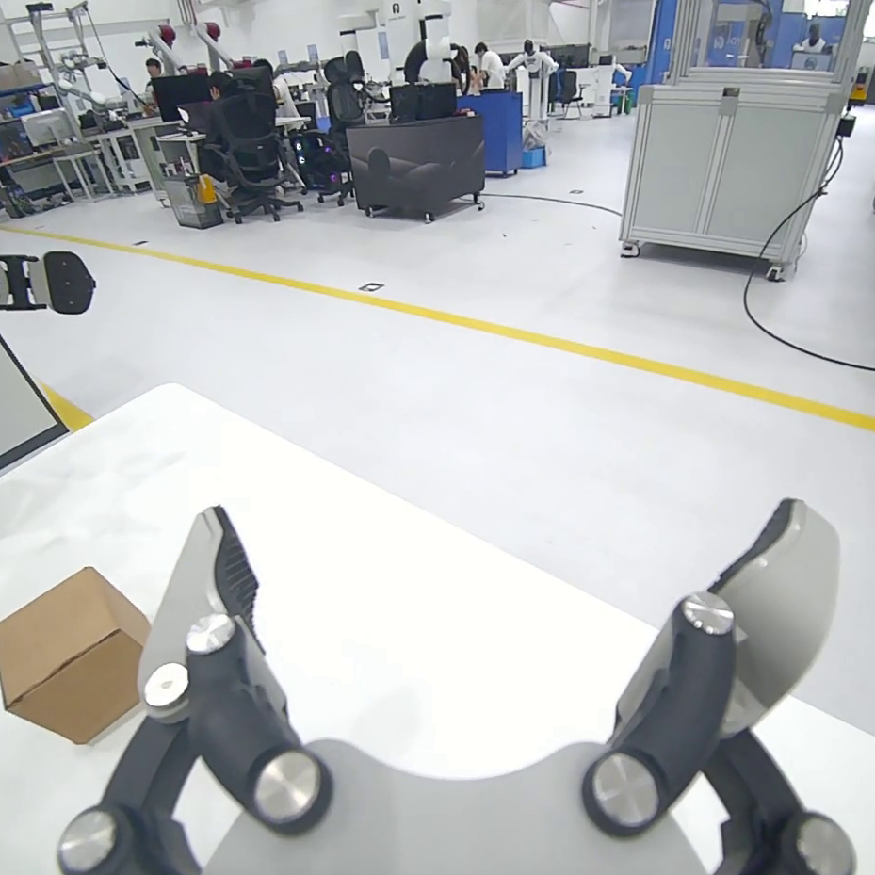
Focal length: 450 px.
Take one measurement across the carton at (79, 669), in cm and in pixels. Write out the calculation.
True size ≈ 11.2 cm
Opposite edges: (33, 600), (115, 722)
Size in the image = √((115 - 33)² + (722 - 600)²) = 147 px
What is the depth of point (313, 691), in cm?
35.2
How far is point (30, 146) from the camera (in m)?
3.381
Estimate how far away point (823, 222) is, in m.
3.214
